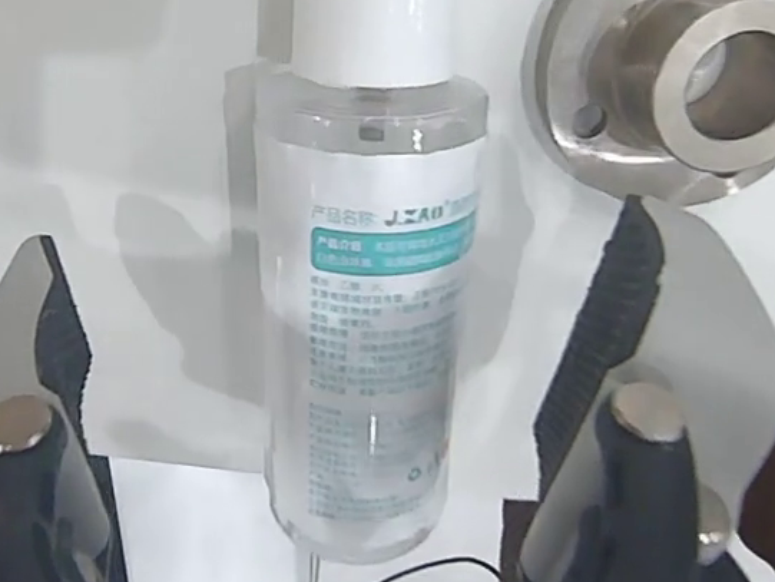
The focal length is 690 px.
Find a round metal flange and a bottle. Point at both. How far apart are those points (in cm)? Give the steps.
Round metal flange: at (688, 49), depth ≈ 10.9 cm
Bottle: at (370, 134), depth ≈ 10.3 cm
Gap in the image plane ≈ 5.5 cm
Depth gap = 10.9 - 10.3 = 0.6 cm
Total distance = √(gap in the image plane² + depth gap²) = √(5.5² + 0.6²) = 5.5 cm
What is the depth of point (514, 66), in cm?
13.3
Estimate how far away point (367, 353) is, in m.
0.12
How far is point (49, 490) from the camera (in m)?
0.08
